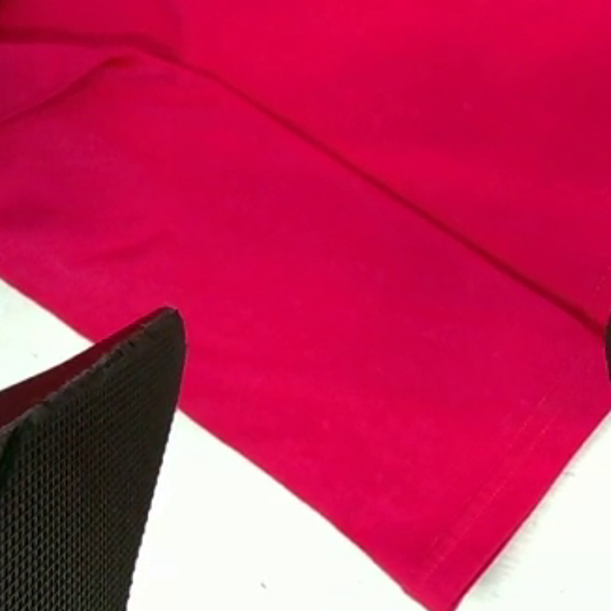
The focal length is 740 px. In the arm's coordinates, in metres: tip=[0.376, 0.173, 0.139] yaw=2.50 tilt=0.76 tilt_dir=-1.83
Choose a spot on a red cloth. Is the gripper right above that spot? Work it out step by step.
Red cloth: at (377, 62)
Spot straight below the gripper: (516, 207)
Error right in the picture ≈ -0.052 m
Error up in the picture ≈ 0.051 m
Picture right, in the arm's axes = (cos(yaw), sin(yaw)) = (cos(2.50), sin(2.50)) = (-0.801, 0.598)
Picture up, in the arm's axes = (-sin(yaw), cos(yaw)) = (-0.598, -0.801)
Move = error right × picture right + error up × picture up = -0.052 × (-0.801, 0.598) + 0.051 × (-0.598, -0.801) = (0.011, -0.072) m
Target = tip + move = (0.376, 0.173) + (0.011, -0.072) = (0.387, 0.101) m
Length of the move = √(0.011² + (-0.072)²) = 0.073 m
Lined up (within 0.02 m)? 0.073 ≥ 0.02, so no
